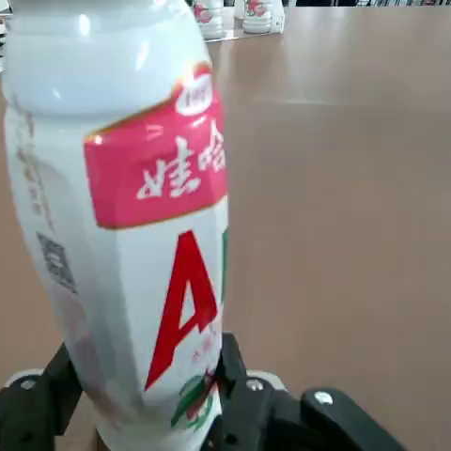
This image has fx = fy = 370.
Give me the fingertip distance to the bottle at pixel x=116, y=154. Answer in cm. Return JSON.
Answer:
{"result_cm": 11}
